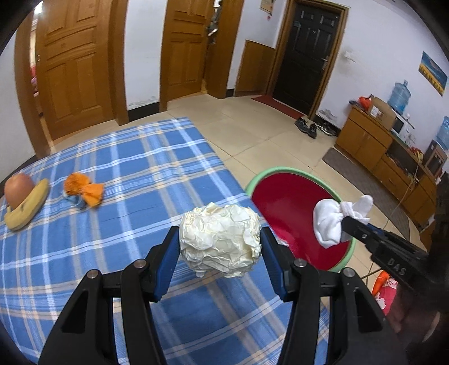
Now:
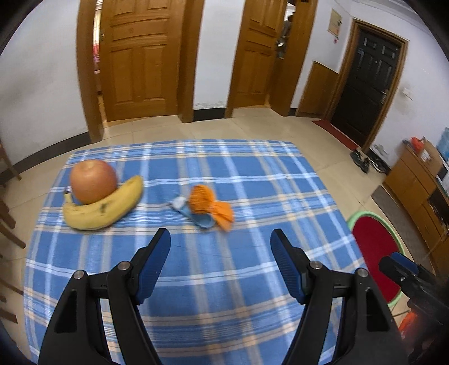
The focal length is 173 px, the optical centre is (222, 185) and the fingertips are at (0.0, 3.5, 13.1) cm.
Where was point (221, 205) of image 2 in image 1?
[91, 186]
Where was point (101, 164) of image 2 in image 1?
[21, 175]
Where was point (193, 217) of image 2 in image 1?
[76, 200]
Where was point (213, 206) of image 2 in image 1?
[84, 188]
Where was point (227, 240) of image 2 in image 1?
[97, 215]
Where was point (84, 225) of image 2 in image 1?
[13, 224]
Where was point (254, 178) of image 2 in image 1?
[132, 157]
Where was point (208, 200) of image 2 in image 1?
[78, 183]
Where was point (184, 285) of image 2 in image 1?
[66, 256]
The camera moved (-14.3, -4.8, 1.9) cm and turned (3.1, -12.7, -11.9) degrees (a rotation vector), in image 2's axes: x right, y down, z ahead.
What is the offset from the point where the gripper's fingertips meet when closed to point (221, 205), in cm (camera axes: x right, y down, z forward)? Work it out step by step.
Same point in image 1: (91, 186)
Lens distortion: too large to triangulate
Depth ~ 22.4 cm
Right of the camera = (x - centre x) * depth / focal length = (221 - 222) * 22.4 / 173 = -0.1 cm
Down from the camera = (y - centre y) * depth / focal length = (205 - 185) * 22.4 / 173 = 2.6 cm
From the fingertips = (right, down, depth) - fingertips = (-0.1, 2.6, 22.4) - (0.0, 3.5, 13.1) = (-0.1, -0.9, 9.3) cm
If I closed now, would that point be between the fingertips? no
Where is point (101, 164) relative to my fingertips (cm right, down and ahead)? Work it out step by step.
Same point in image 1: (21, 175)
Lens distortion: too large to triangulate
Depth ~ 19.7 cm
Right of the camera ~ -16.9 cm
Down from the camera ~ -3.0 cm
From the fingertips = (right, down, depth) - fingertips = (-16.9, -3.0, 19.7) - (0.0, 3.5, 13.1) = (-16.9, -6.5, 6.6) cm
If I closed now, would that point be between the fingertips? no
